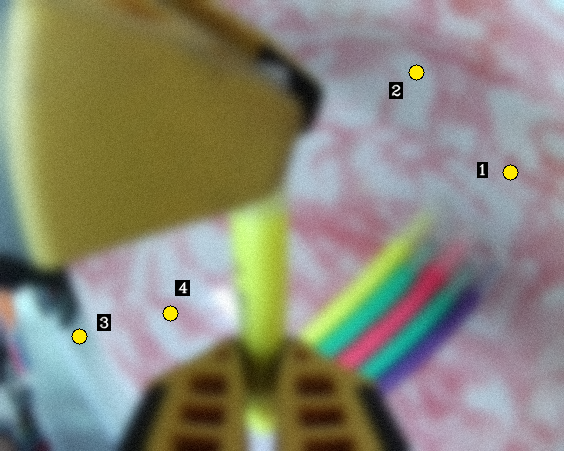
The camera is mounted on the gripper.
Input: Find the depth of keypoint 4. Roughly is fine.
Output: 25 cm
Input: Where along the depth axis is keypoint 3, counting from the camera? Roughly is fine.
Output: 32 cm
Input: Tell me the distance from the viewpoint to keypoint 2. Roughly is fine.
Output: 19 cm
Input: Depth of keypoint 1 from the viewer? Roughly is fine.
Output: 15 cm
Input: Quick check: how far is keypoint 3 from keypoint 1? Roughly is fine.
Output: 51 cm
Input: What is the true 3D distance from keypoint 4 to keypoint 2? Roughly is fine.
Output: 30 cm
